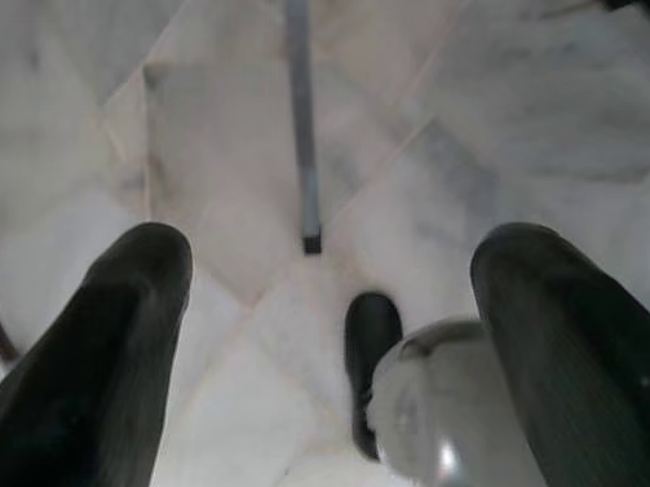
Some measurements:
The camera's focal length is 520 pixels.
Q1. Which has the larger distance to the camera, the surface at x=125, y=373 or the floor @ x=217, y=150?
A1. the floor @ x=217, y=150

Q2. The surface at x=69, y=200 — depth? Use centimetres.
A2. 63 cm

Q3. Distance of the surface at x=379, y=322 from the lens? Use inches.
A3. 24 in

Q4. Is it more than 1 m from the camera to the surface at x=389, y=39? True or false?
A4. false

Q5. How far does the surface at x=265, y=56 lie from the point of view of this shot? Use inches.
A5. 26 in

